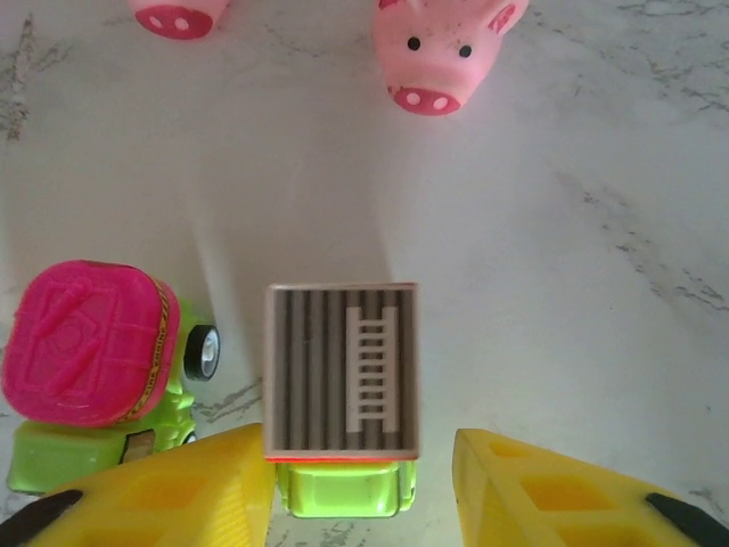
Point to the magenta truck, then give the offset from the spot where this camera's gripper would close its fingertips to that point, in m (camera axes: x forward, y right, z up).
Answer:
(85, 342), offset (-0.018, -0.048, 0.025)

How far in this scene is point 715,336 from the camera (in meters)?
0.112

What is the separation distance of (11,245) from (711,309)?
177 mm

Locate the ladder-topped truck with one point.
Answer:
(342, 370)

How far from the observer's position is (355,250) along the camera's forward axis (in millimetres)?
113

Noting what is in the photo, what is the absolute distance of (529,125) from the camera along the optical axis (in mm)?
117

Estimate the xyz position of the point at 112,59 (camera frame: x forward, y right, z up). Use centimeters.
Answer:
(11.7, -6.6, 5.7)

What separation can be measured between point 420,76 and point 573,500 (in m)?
0.089

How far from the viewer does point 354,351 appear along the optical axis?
0.244ft

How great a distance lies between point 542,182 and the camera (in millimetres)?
116

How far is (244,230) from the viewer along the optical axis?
0.113 meters

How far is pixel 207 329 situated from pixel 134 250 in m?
0.031

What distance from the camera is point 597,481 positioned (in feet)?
0.220

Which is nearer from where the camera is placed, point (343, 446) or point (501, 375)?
point (343, 446)

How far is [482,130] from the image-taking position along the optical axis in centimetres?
11.7

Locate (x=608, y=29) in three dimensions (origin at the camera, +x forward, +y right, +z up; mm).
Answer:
(121, 67, 68)

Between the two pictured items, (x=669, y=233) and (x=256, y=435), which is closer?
(x=256, y=435)

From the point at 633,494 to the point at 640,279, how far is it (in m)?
0.067
